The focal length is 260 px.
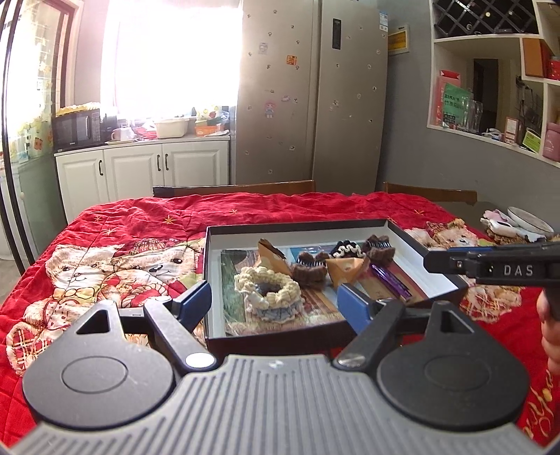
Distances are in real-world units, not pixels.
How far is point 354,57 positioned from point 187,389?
5.427 ft

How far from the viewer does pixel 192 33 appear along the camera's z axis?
1658 mm

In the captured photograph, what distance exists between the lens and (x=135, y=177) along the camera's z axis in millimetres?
1589

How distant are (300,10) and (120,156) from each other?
4.822 ft

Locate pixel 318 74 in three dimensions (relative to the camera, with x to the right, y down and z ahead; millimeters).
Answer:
(228, -829, 1276)

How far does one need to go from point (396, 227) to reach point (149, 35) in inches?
92.19

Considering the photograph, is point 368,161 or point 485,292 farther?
point 368,161

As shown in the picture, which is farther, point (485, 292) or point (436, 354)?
point (485, 292)

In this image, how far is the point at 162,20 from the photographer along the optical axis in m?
1.535

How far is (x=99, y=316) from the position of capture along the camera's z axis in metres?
0.076

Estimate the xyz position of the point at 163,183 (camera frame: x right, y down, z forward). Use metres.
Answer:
(-0.784, -0.267, 1.662)

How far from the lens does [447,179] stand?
1115 mm

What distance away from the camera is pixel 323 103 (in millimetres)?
1352

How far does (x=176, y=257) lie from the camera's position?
368 millimetres

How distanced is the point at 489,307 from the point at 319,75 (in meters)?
1.384

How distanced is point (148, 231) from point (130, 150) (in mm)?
1409

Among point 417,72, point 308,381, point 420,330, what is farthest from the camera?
point 417,72

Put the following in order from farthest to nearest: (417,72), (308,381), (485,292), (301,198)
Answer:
(417,72)
(301,198)
(485,292)
(308,381)

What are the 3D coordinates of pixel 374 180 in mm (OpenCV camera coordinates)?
(633, -280, 1610)

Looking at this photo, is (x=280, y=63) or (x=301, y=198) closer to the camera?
(x=301, y=198)

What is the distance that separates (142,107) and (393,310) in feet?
7.595

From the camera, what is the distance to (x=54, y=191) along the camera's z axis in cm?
149.4

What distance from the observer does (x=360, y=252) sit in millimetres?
327
